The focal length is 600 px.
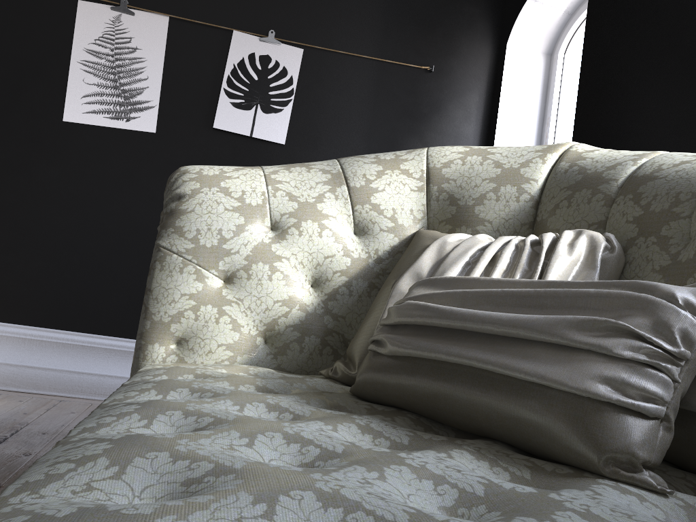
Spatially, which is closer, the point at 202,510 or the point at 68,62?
the point at 202,510

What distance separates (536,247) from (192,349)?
0.80 metres

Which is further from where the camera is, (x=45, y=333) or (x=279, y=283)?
(x=45, y=333)

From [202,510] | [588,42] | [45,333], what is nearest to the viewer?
[202,510]

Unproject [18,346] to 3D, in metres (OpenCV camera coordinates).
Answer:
(-1.66, 0.37, 3.04)

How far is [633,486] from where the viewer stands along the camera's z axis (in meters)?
0.60

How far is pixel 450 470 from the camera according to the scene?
1.82ft

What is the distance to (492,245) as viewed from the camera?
123cm

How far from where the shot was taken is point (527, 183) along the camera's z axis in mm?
1486

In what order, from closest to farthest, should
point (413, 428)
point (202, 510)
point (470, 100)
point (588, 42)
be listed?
point (202, 510)
point (413, 428)
point (588, 42)
point (470, 100)

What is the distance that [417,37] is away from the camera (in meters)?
3.63

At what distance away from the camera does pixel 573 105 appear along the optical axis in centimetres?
346

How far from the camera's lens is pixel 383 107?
356 cm

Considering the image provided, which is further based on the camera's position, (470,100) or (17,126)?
(470,100)

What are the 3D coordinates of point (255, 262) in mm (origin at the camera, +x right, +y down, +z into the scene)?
(-225, -25, 1471)

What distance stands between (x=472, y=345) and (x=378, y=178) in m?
0.89

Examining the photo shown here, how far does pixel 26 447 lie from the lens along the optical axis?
6.74 feet

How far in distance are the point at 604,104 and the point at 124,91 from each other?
2398mm

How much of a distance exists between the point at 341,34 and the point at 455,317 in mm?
3072

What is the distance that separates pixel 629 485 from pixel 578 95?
2564 millimetres

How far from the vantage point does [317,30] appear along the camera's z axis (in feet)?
11.5

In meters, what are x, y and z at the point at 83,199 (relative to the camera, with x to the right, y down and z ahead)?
(-1.39, -0.39, 3.16)

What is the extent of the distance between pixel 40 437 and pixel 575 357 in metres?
2.13
